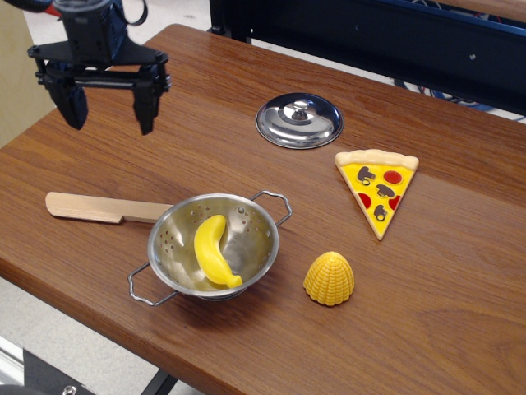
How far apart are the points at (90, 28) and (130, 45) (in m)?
0.040
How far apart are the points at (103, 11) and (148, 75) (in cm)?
5.7
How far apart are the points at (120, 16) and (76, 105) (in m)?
0.081
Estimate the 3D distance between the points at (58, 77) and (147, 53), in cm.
6.8
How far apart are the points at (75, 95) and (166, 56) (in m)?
0.085
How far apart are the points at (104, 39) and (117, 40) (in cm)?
1.9
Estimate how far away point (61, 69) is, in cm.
37.1
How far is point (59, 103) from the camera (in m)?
0.383
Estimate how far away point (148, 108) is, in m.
0.380
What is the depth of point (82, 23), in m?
0.331
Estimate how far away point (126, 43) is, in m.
0.372
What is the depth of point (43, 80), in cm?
37.9
